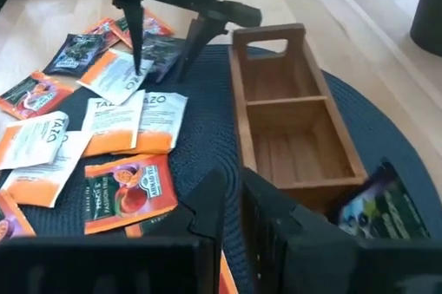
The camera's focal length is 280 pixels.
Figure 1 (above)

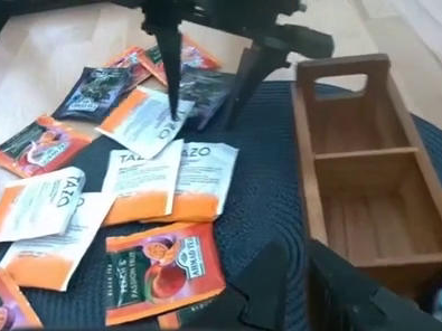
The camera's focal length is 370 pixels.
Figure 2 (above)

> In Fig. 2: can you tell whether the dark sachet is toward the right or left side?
Left
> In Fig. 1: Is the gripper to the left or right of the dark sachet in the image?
Right
